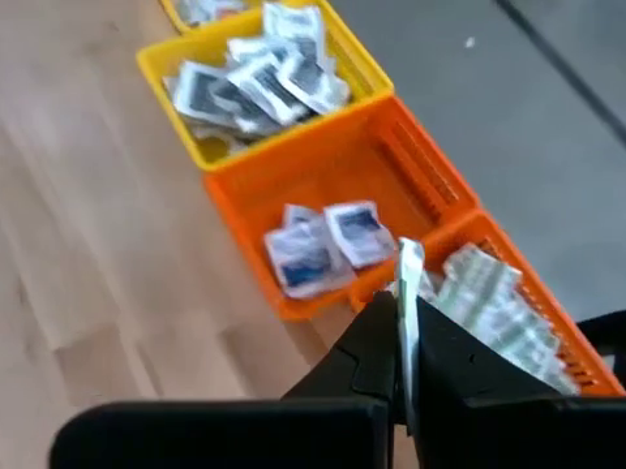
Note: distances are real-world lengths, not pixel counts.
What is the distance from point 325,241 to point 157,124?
0.172 metres

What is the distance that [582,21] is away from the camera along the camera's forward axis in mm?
1634

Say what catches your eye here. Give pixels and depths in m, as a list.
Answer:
- white-green strip [411,302]: 0.091 m

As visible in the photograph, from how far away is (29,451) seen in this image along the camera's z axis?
0.265 meters

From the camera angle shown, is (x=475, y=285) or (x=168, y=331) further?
(x=168, y=331)

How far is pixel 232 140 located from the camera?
328 mm

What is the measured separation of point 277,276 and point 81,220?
146 mm

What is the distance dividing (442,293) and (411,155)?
0.364 feet

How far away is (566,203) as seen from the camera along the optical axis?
1.300 m

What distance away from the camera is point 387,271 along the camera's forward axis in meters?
0.258

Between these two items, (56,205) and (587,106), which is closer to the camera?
(56,205)

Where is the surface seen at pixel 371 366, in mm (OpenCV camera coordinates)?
(9, 21, 66)

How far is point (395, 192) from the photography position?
33.5 cm

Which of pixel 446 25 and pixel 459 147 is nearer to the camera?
pixel 459 147

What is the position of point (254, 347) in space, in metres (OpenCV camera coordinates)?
(-0.038, 0.077, 0.293)

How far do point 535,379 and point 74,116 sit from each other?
384mm

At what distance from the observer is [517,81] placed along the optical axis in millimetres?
1481

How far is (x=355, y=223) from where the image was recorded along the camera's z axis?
1.023 ft
